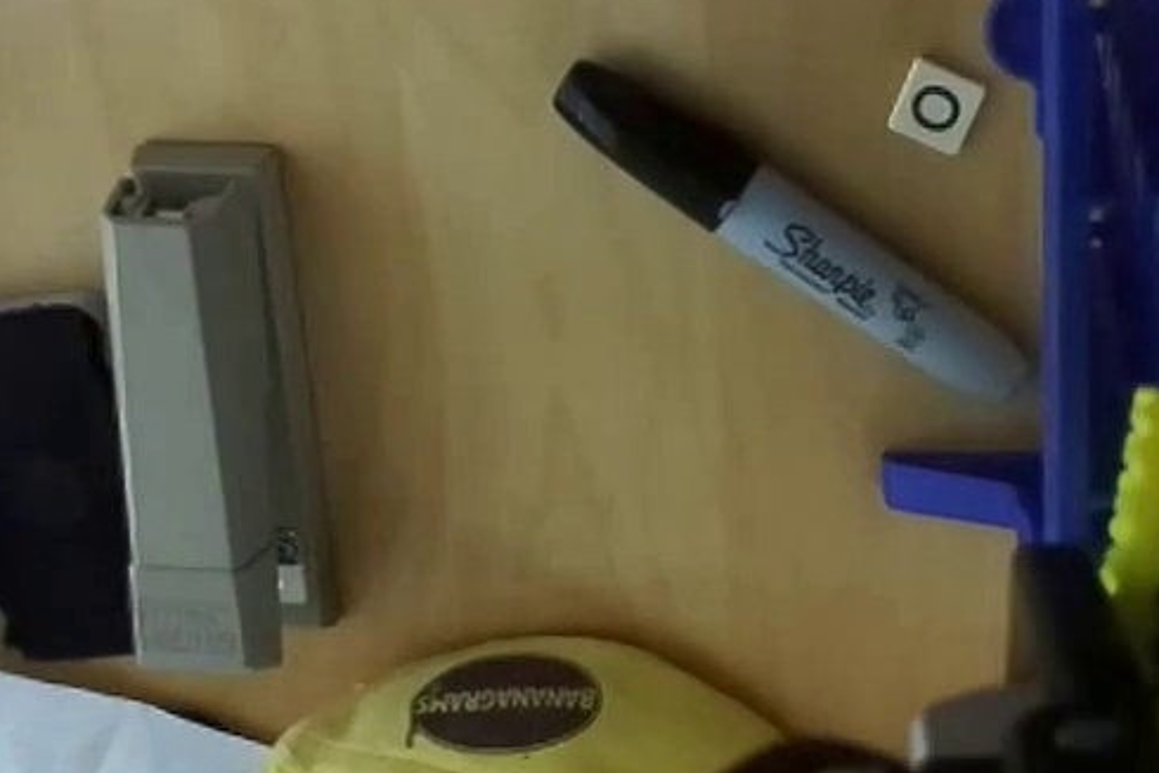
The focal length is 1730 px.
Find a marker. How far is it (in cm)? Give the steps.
Position in the image: (687, 157)
Edges: (566, 75), (1017, 391)
Size in the image = sqrt((1017 - 566)^2 + (391 - 75)^2) = 551 px
Physical size ≈ 13.6 cm
Distance from the camera = focal length * physical size / size in the image = 1730 * 13.6 / 551 = 42.7 cm
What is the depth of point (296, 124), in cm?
43.8
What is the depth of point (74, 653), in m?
0.480
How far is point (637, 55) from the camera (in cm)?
42.4
